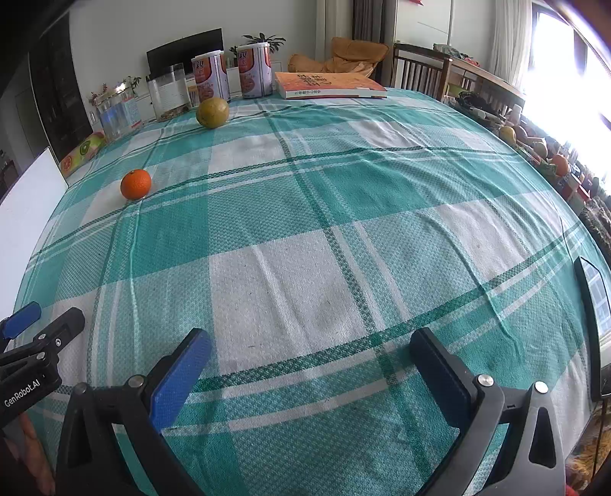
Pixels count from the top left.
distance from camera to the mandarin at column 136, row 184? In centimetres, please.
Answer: Approximately 17.0 centimetres.
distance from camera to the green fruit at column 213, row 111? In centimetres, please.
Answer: Approximately 24.8 centimetres.
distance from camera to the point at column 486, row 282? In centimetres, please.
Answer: Approximately 12.4 centimetres.
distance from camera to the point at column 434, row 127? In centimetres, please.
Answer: Approximately 28.1 centimetres.
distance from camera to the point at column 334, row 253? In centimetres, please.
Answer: Approximately 14.0 centimetres.
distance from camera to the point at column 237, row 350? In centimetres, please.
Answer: Approximately 10.4 centimetres.
